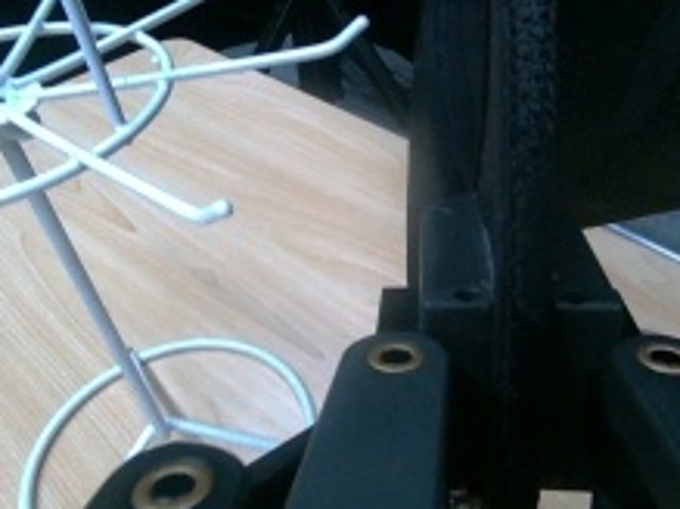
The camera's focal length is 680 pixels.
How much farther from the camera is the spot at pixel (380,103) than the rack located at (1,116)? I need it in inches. Approx. 60 inches
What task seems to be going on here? Possibly working with the wire rack
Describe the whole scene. A pale metal wire rack with a ring-shaped base and outstretched arms stands on a light wood-grain surface at the left. Black gripper parts with brass-coloured rings around their holes fill much of the right and bottom of the view. The background at the top is dark.
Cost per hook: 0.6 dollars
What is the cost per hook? 0.6 dollars
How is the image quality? The photo is soft and low in resolution, with a bright table and very dark black areas.
